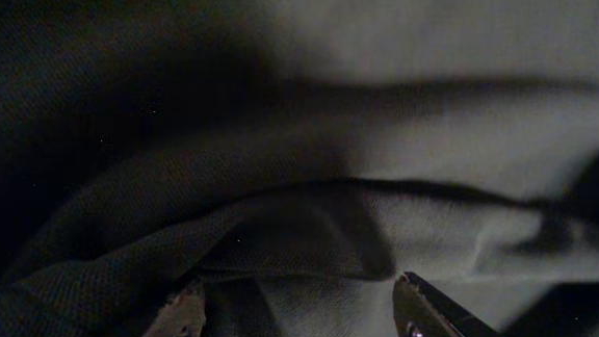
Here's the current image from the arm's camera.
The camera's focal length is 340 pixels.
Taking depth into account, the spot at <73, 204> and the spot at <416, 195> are 0.10 metres apart.
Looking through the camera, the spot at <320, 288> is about 0.11 metres away.
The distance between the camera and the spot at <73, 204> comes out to 0.08 metres.
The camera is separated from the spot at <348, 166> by 0.11 metres.
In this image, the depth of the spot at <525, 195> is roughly 0.14 metres.
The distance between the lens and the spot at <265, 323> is 0.11 metres.
